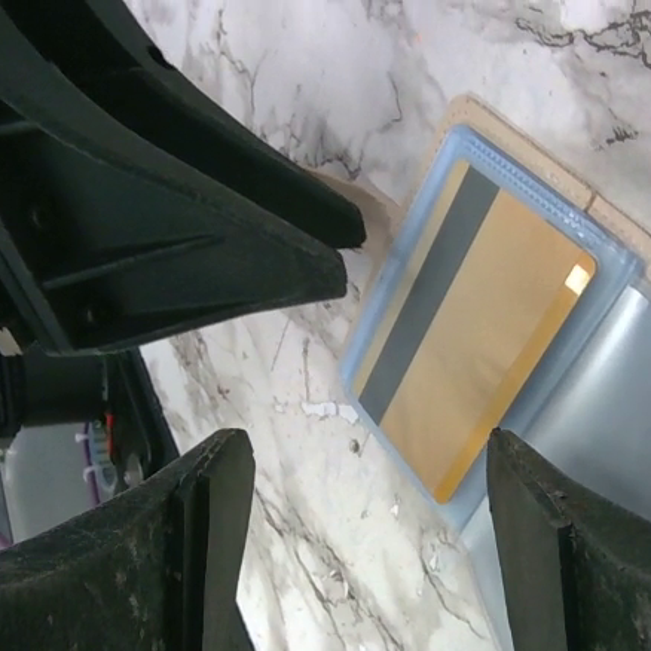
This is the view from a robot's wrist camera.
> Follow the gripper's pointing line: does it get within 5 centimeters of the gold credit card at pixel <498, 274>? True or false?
true
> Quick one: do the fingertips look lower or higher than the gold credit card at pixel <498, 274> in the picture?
The fingertips are lower in the picture.
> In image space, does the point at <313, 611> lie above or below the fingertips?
The point at <313, 611> appears below the fingertips in the 2D image.
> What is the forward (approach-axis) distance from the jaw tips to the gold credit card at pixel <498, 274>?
It's 1.8 inches.
